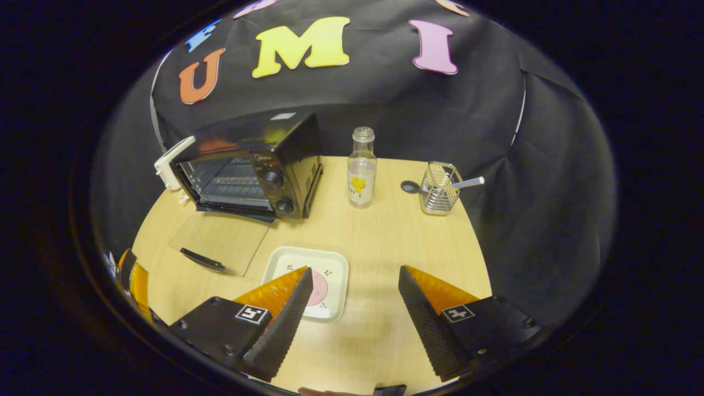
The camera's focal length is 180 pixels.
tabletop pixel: 384,242
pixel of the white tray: 329,264
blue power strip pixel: not in frame
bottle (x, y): 361,173
